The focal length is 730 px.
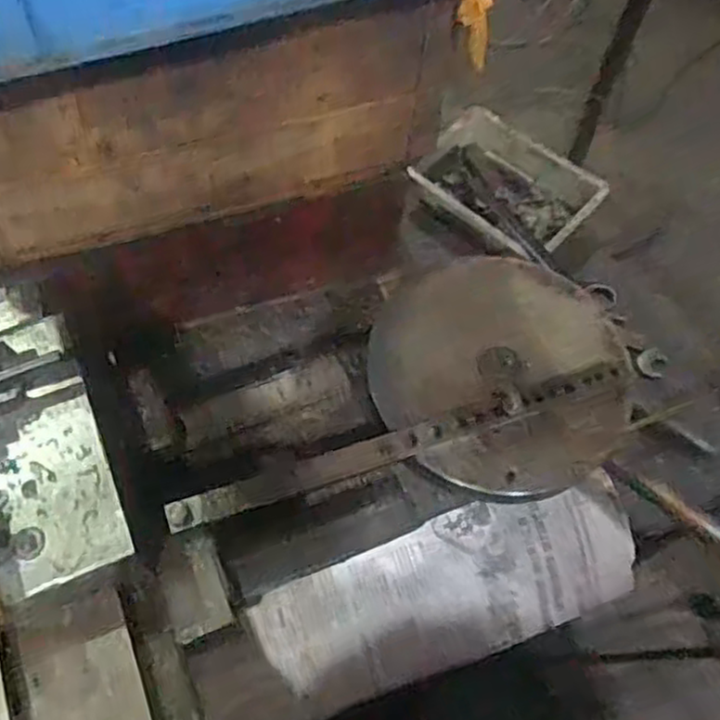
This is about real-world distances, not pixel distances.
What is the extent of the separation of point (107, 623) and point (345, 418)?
0.224 meters

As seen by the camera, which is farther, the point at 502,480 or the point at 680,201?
the point at 680,201

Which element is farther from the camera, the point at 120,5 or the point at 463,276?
the point at 463,276

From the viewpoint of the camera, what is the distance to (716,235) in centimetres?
176.8

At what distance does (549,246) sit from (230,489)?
1.368 feet

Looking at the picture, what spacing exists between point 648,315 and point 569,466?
4.982 feet

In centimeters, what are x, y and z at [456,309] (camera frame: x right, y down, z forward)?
(7.0, -3.7, 54.7)

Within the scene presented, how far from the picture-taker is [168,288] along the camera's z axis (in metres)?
0.659

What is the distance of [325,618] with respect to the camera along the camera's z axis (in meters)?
0.567

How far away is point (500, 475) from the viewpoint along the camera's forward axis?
1.651 ft

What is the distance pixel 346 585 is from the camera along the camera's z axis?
0.571 meters

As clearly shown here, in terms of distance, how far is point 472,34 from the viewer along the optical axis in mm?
866

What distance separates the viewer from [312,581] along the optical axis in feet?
1.865

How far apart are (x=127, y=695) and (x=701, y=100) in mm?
1614

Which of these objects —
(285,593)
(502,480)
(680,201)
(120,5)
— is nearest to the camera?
(120,5)

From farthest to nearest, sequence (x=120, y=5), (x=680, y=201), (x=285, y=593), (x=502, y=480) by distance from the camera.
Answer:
1. (x=680, y=201)
2. (x=285, y=593)
3. (x=502, y=480)
4. (x=120, y=5)

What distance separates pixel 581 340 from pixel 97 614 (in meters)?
0.385

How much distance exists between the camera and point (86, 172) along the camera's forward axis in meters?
0.490

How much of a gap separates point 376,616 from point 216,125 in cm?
38.4

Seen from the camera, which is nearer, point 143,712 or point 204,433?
point 143,712

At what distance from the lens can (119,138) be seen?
48.0cm

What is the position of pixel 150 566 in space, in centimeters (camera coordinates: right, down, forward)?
(-13.4, 13.2, 45.8)

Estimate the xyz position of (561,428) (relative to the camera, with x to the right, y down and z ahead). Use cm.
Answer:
(14.0, 4.8, 51.5)
